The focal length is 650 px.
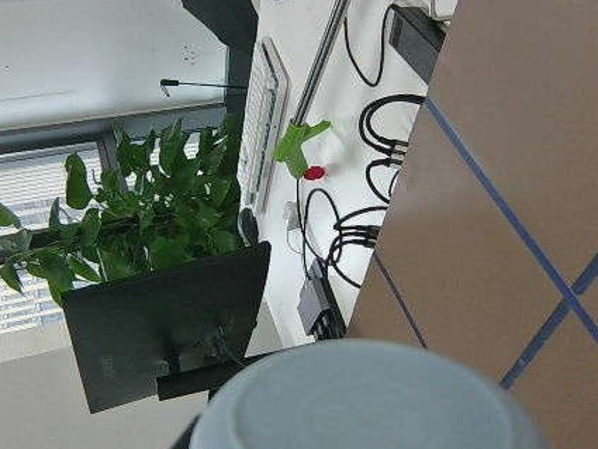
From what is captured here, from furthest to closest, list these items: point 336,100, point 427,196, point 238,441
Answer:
1. point 336,100
2. point 427,196
3. point 238,441

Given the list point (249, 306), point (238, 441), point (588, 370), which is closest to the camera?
point (238, 441)

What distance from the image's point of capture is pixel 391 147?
778mm

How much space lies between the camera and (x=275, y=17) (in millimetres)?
1201

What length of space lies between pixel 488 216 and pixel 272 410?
483mm

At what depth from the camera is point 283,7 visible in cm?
115.1

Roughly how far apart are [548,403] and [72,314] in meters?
0.670

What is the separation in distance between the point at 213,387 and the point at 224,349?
7.6cm

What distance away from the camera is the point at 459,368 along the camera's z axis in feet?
0.426

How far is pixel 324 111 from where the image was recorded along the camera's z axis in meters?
1.070

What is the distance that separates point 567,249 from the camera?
48.7 centimetres

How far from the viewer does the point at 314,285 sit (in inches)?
47.45

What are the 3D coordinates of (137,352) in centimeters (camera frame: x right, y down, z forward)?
(-27.1, 21.4, 110.4)

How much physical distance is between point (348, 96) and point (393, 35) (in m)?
0.227

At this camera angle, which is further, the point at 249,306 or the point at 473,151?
the point at 249,306

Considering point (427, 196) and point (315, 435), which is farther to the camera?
point (427, 196)

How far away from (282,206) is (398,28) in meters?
0.683

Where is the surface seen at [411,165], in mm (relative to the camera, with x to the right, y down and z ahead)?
(117, -62, 680)

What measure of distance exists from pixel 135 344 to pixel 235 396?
1004mm

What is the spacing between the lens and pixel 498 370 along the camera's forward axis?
0.604m

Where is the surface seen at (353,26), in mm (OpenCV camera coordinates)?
(77, -278, 908)

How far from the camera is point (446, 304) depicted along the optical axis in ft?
2.192

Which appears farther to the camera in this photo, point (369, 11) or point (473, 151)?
point (369, 11)
